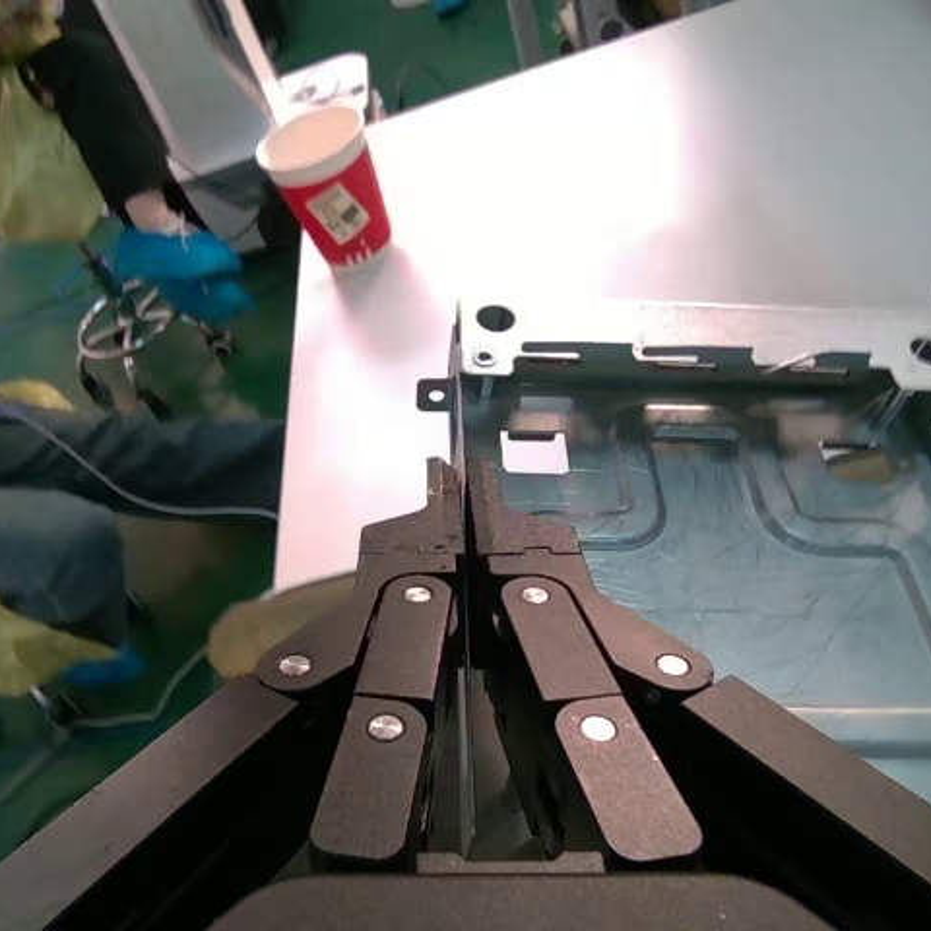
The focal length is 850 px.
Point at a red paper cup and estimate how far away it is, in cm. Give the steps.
Position in the image: (311, 154)
Edges: (295, 117), (385, 248)
Apparent size = sqrt((385 - 295)^2 + (248 - 117)^2) = 159 px
Physical size ≈ 11.9 cm
Distance = focal length * physical size / apparent size = 850 * 11.9 / 159 = 63.6 cm
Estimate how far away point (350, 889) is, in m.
0.07
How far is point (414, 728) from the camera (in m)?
0.09
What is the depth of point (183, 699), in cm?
146.7
